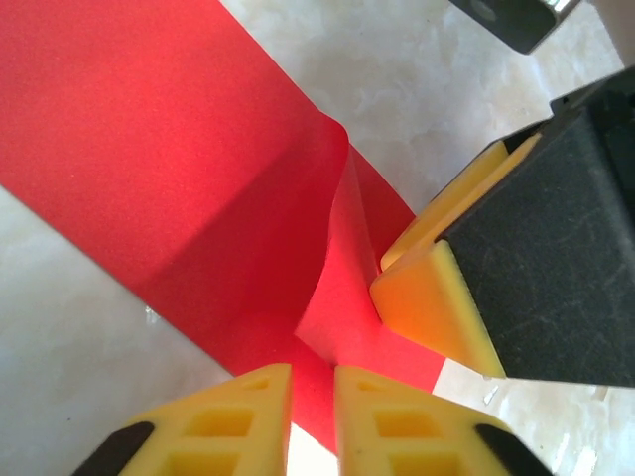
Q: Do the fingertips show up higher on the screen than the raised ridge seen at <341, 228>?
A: No.
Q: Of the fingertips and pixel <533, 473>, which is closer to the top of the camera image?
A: The fingertips are closer to the top edge than pixel <533, 473>.
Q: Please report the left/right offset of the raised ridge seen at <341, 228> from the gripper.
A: From here, 1.0 centimetres to the right.
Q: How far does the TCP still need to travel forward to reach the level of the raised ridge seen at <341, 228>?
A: 6.5 centimetres forward.
